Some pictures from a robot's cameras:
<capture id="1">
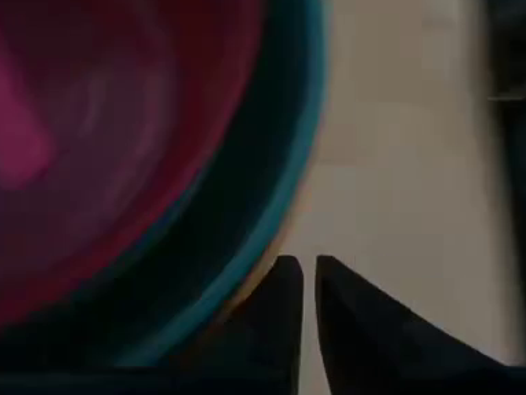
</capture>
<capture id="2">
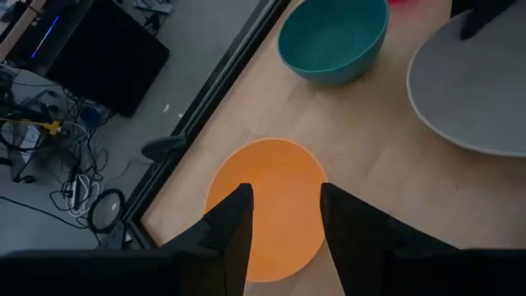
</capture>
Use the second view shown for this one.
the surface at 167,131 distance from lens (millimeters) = 1794
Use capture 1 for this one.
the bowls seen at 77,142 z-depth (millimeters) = 110
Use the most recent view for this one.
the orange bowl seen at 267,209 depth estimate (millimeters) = 383
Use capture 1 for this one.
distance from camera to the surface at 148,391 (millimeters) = 35
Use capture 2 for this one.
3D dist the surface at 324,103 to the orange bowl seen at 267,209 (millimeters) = 181
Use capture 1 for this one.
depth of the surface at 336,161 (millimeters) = 212
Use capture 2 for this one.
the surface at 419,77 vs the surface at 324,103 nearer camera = surface at 419,77
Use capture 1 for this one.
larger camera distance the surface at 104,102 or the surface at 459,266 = surface at 459,266
